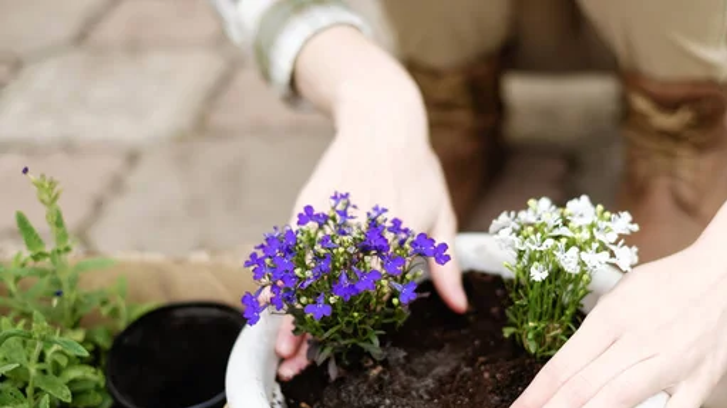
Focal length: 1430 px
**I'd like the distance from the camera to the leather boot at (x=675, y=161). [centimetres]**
119.3 cm

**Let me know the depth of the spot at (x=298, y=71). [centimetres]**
101.8 cm

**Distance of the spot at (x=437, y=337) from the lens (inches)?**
35.6 in

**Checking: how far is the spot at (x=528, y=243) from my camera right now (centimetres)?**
82.3 cm

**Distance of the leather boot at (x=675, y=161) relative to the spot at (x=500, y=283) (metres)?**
0.325 m

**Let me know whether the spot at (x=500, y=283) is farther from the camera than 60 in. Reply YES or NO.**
NO

